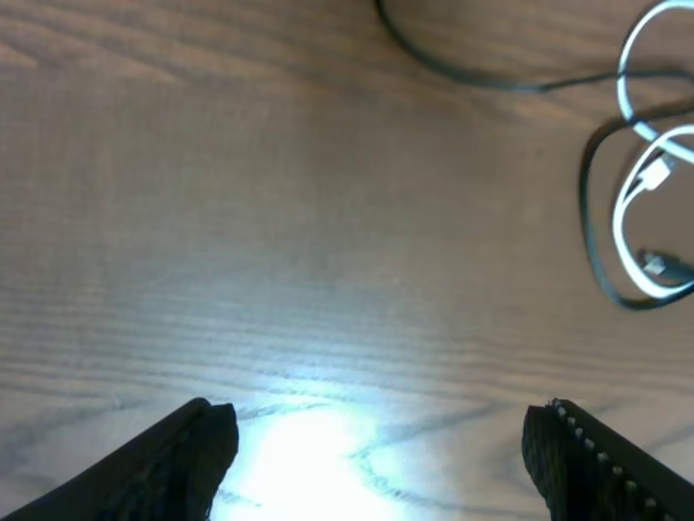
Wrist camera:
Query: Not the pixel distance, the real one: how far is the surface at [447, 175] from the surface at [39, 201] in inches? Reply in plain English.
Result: Roughly 9.0 inches in a straight line.
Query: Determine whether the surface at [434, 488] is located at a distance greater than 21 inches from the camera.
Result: nope
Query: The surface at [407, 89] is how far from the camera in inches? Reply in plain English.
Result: I'd say 10.9 inches.
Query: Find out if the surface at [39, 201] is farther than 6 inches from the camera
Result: yep
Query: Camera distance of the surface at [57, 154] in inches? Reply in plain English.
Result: Depth: 10.3 inches.
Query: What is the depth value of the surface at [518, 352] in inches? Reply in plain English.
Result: Looks like 11.6 inches.
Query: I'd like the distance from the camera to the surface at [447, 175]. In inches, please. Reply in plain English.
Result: It's about 11.1 inches away.
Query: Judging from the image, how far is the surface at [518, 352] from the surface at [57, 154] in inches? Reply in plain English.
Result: About 11.5 inches.
